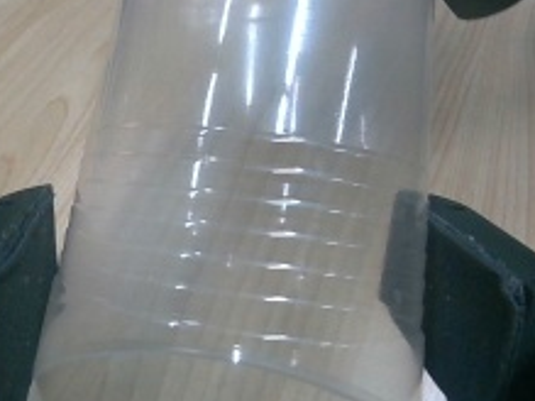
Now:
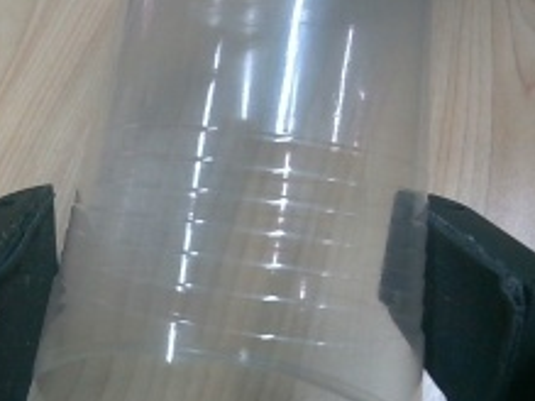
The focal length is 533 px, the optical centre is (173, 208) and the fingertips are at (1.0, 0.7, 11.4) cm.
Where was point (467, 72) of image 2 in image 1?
[505, 181]
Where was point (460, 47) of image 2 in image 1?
[498, 158]
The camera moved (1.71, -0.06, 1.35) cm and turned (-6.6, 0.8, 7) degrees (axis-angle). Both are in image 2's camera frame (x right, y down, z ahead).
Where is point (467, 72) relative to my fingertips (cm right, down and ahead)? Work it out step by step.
Same point in image 1: (505, 181)
Lens distortion: small
Without the rotation = (505, 181) rotated by (6.6, -0.8, -7) degrees = (491, 79)
Shift in x = 491 − 467 = 24 px
Pixels from centre = 491 − 173 = 318 px
Depth = (focal length × move right − pixels from centre × move ahead) / shift = (533 × 1.71 − 318 × 1.35) / 24 = (911.43 − 429.3) / 24 = 482.13 / 24 = 20.1 cm
Right of the camera = (x − centre x) × depth / focal length = (467 − 173) × 20.1 / 533 = 11.1 cm
Down from the camera = (y − centre y) × depth / focal length = (72 − 208) × 20.1 / 533 = -5.1 cm
From the fingertips = (right, down, depth) − fingertips = (11.1, -5.1, 20.1) − (1.0, 0.7, 11.4) = (10.1, -5.8, 8.7) cm
Between the fingers? no
